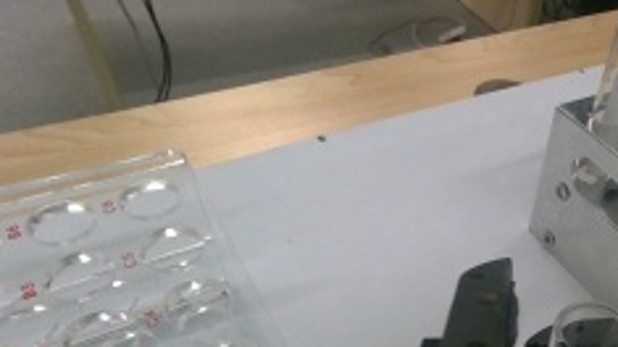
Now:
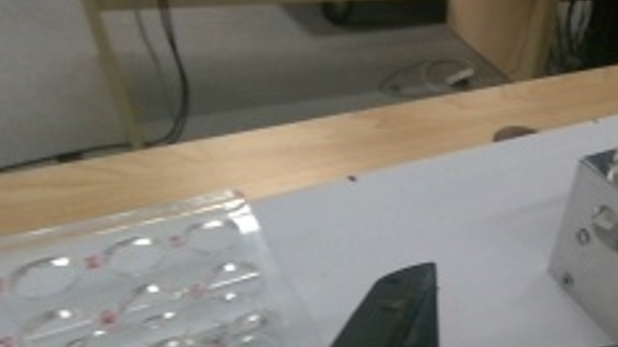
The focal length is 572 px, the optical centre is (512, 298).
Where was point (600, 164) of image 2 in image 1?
[579, 112]
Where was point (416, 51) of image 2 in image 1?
[405, 9]
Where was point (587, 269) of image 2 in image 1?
[569, 226]
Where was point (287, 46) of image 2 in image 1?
[272, 7]
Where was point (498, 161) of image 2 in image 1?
[477, 116]
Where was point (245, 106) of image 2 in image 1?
[231, 72]
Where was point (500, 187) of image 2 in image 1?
[480, 144]
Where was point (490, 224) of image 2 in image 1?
[468, 183]
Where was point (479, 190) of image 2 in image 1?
[457, 147]
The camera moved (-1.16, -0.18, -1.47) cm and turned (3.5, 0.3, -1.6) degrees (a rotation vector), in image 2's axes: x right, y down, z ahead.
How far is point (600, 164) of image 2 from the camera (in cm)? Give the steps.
In image 1: (579, 112)
Lens distortion: small
Corrected for the turn = (579, 112) rotated by (-3.5, -0.3, 1.6) degrees = (579, 152)
Parallax in x = 579 - 600 = -21 px
Pixels from centre = 579 - 512 = 67 px
Depth = (focal length × move right - pixels from centre × move ahead) / parallax = (572 × (-1.16) - 67 × (-1.47)) / (-21) = (-663.52 - (-98.49)) / (-21) = -565.03 / (-21) = 26.9 cm
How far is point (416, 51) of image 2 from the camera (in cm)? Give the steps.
In image 1: (405, 9)
Lens distortion: small
Corrected for the turn = (405, 9) rotated by (-3.5, -0.3, 1.6) degrees = (412, 49)
Parallax in x = 412 - 416 = -4 px, too small to triangulate
Depth by eye ≈ 202.5 cm
